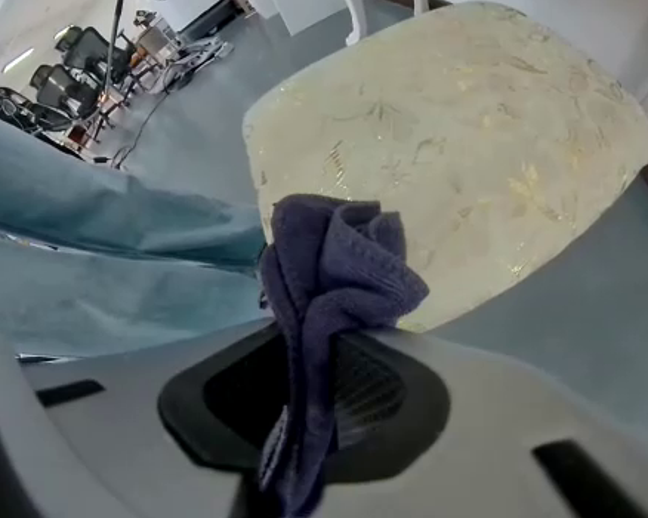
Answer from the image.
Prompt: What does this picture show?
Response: A gripper's view of a dark purple-blue towel held near a cream patterned surface, with teal fabric to the left and office chairs in the background.

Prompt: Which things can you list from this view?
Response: Dark towel, cream patterned surface, teal fabric, black chairs, cables, grey floor

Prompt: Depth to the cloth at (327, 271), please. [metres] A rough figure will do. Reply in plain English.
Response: From where the picture was taken, the cloth at (327, 271) is about 0.10 metres away.

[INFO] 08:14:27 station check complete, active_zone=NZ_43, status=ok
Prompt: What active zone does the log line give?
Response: The active zone is NZ_43.

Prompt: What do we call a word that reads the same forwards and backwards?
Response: A palindrome

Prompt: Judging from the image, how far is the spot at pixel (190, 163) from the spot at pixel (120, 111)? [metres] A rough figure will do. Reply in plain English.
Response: The spot at pixel (190, 163) and the spot at pixel (120, 111) are 2.54 metres apart.

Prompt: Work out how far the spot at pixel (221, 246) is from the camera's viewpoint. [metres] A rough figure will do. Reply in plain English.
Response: From the lens, the spot at pixel (221, 246) is about 0.49 metres away.

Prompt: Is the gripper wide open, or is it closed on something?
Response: It looks closed on a bunched-up piece of dark fabric.

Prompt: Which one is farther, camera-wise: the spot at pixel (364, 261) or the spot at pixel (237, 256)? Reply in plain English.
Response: For the spot at pixel (364, 261) versus the spot at pixel (237, 256), the deeper object is the spot at pixel (237, 256).

